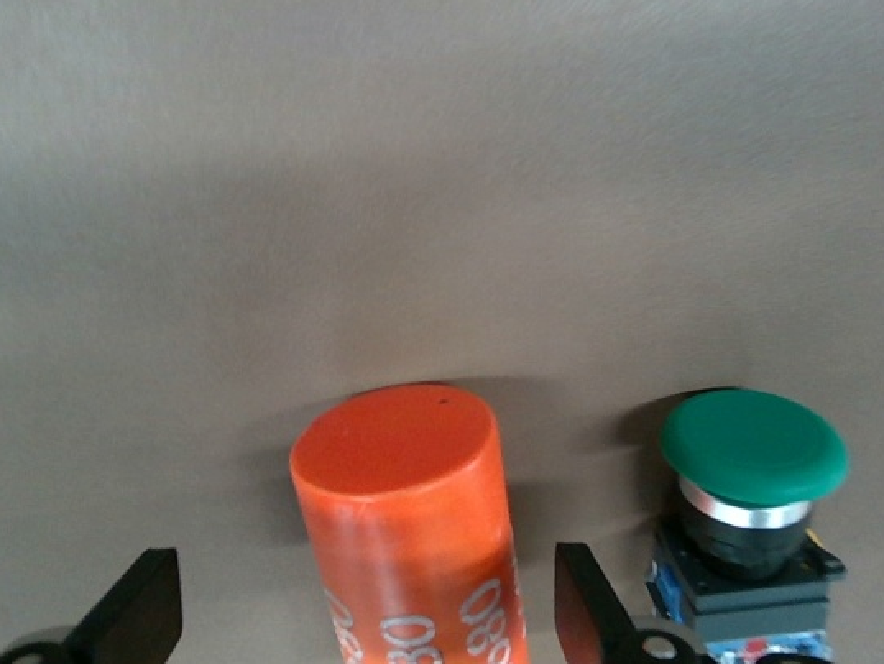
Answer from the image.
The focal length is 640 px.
Measured left/right from the fingertips, the orange cylinder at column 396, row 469 sits 0.8 centimeters right.
The gap from the gripper tips to the green-capped button is around 9.6 centimeters.
In camera coordinates, the orange cylinder has a depth of 13.0 centimeters.
